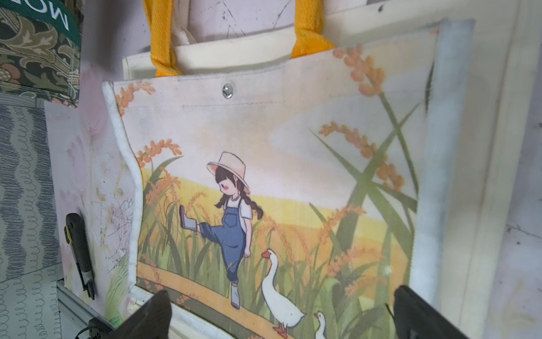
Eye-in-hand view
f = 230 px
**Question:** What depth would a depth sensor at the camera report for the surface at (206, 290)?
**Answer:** 24.7 centimeters

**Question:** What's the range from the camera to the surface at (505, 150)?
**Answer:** 11.4 centimeters

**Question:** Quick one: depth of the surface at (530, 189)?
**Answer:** 11.6 centimeters

